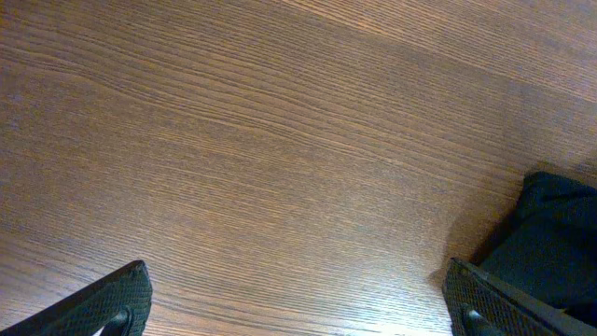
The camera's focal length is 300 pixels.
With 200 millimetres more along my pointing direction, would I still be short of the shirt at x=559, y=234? no
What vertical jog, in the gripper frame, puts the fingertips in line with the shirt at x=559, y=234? 104 millimetres down
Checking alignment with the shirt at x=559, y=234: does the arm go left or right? right
